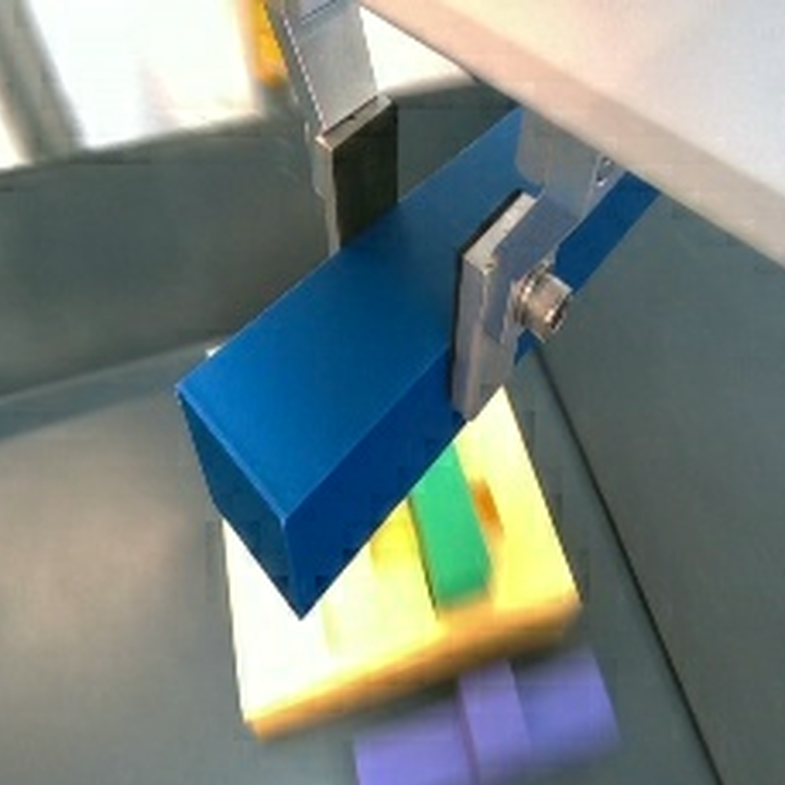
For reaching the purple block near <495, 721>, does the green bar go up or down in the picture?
down
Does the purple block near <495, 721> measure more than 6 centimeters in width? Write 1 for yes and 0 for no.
0
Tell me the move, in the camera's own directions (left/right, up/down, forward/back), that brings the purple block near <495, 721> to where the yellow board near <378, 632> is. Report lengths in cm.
6.4 to the left; 1.8 up; 6.8 forward
